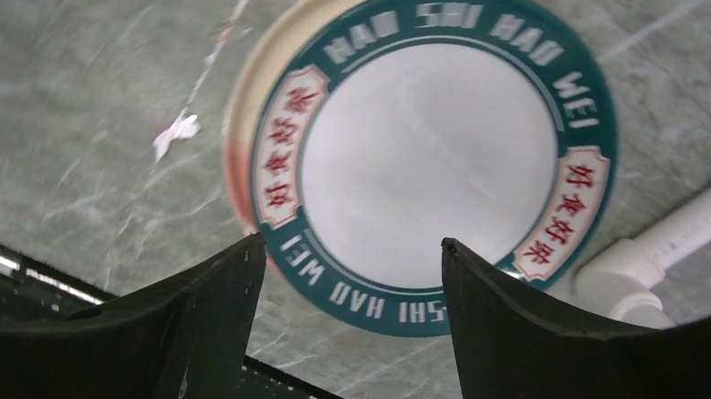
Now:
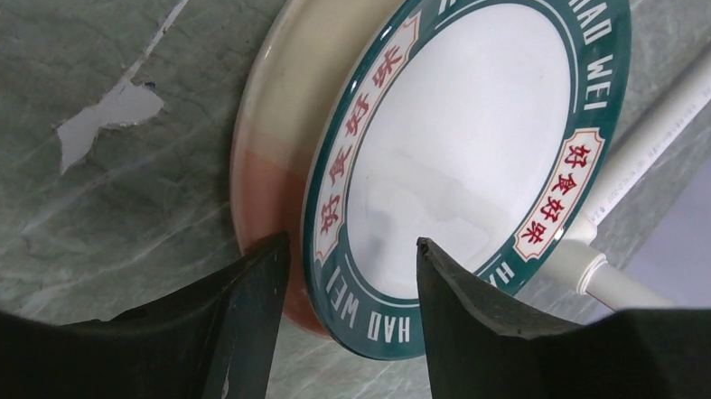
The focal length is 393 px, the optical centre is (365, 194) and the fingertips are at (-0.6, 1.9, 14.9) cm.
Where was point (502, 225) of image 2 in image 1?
[495, 241]
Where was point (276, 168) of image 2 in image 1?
[245, 162]
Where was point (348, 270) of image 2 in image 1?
[311, 242]
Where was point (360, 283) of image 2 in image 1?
[328, 256]
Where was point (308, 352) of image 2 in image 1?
[317, 312]
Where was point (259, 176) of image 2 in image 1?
[240, 168]
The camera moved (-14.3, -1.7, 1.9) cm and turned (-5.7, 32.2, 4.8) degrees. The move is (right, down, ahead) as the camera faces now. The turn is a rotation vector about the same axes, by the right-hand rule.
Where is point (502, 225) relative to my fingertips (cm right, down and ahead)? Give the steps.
Match in image 1: (495, 241)
Lens distortion: small
With the camera's turn undone = (495, 241) rotated by (5.7, -32.2, -4.8) degrees = (269, 199)
Parallax in x = 269 - 502 = -233 px
Pixels from centre = 269 - 365 = -96 px
Depth = (focal length * move right - pixels from centre * move ahead) / parallax = (393 * (-14.3) - (-96) * 1.9) / (-233) = (-5619.9 - (-182.4)) / (-233) = -5437.5 / (-233) = 23.3 cm
Right of the camera = (x - centre x) * depth / focal length = (502 - 365) * 23.3 / 393 = 8.1 cm
Down from the camera = (y - centre y) * depth / focal length = (225 - 194) * 23.3 / 393 = 1.8 cm
Offset = (right, down, depth) - fingertips = (8.1, 1.8, 23.3) - (-0.6, 1.9, 14.9) = (8.7, -0.1, 8.4) cm
Is that point where the fingertips would close? no
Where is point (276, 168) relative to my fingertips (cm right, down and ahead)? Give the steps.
Match in image 1: (245, 162)
Lens distortion: small
With the camera's turn undone = (245, 162) rotated by (5.7, -32.2, -4.8) degrees = (-102, 124)
Parallax in x = -102 - 276 = -378 px
Pixels from centre = -102 - 365 = -467 px
Depth = (focal length * move right - pixels from centre * move ahead) / parallax = (393 * (-14.3) - (-467) * 1.9) / (-378) = (-5619.9 - (-887.3)) / (-378) = -4732.6 / (-378) = 12.5 cm
Right of the camera = (x - centre x) * depth / focal length = (276 - 365) * 12.5 / 393 = -2.8 cm
Down from the camera = (y - centre y) * depth / focal length = (168 - 194) * 12.5 / 393 = -0.8 cm
Offset = (right, down, depth) - fingertips = (-2.8, -0.8, 12.5) - (-0.6, 1.9, 14.9) = (-2.2, -2.7, -2.4) cm
Is that point where the fingertips would close? no
